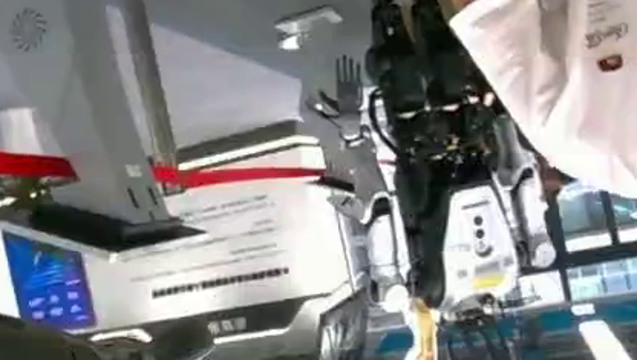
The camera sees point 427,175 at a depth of 221 cm.
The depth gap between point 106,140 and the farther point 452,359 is 81 cm.
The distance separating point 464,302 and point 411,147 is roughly 53 cm.
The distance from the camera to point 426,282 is 215 cm.
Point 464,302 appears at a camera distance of 211 cm.
